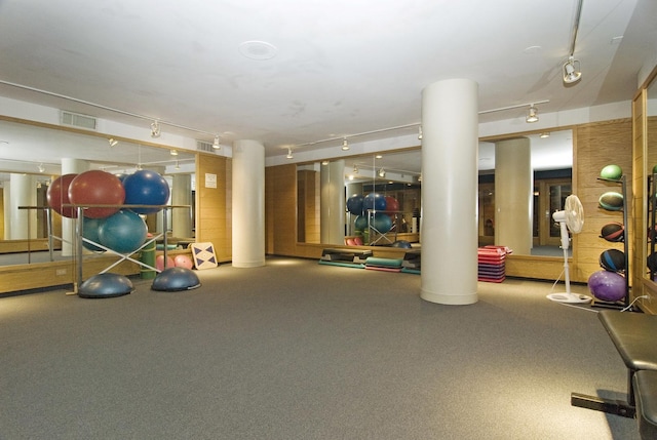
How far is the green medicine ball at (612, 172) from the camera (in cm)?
473.4
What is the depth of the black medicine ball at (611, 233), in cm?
448.8
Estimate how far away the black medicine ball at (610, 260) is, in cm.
425.0
